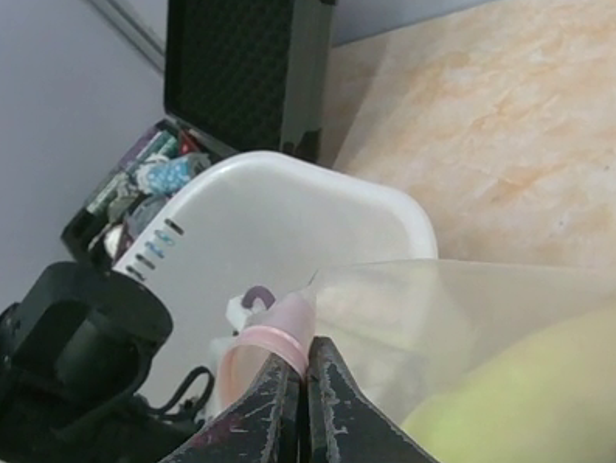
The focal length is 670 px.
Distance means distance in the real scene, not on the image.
Input: Quick check: how far is point (148, 134) from point (345, 168)? Reply in plain English.
Output: Somewhere around 30.4 cm.
Input: How far does the camera sit from point (328, 2)? Reply in plain English.
Output: About 60.5 cm.
Input: Could you check which is nearer to the camera, point (345, 168) or point (128, 208)? Reply in plain English.
Output: Should be point (345, 168).
